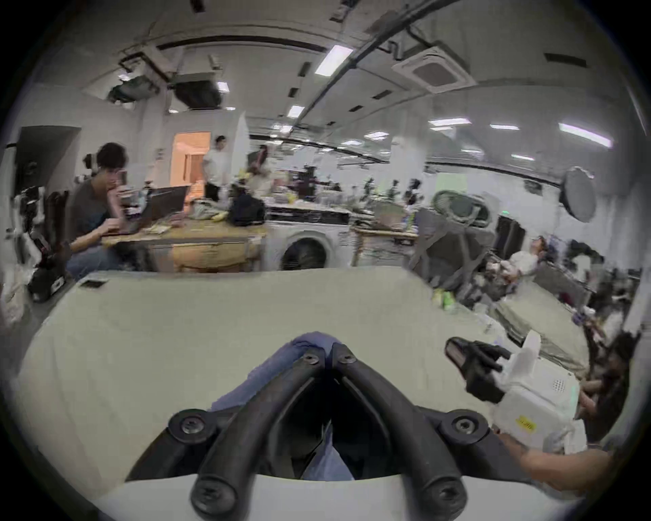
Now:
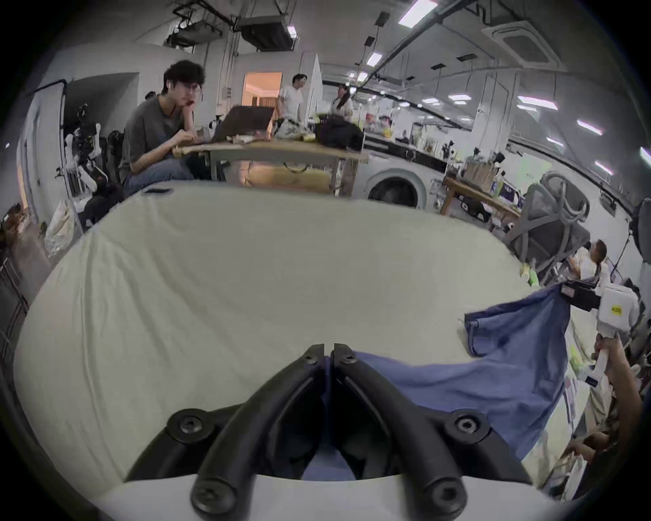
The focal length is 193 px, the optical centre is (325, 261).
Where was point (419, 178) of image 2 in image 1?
[326, 235]
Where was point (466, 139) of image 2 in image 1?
[385, 172]
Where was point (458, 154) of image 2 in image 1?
[378, 188]
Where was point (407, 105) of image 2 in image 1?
[329, 149]
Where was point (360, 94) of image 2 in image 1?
[285, 145]
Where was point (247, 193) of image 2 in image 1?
[169, 281]
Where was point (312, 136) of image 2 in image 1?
[223, 214]
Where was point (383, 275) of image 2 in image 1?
[273, 353]
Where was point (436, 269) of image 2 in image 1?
[328, 333]
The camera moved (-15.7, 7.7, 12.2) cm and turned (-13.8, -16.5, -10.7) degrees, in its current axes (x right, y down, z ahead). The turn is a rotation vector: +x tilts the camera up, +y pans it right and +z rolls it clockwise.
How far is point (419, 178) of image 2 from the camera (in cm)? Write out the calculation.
Match in image 1: (326, 235)
Lens distortion: too large to triangulate
Depth by eye ≈ 104.5 cm
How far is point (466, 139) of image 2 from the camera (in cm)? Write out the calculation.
Match in image 1: (385, 172)
Lens distortion: too large to triangulate
Depth by eye ≈ 437.4 cm
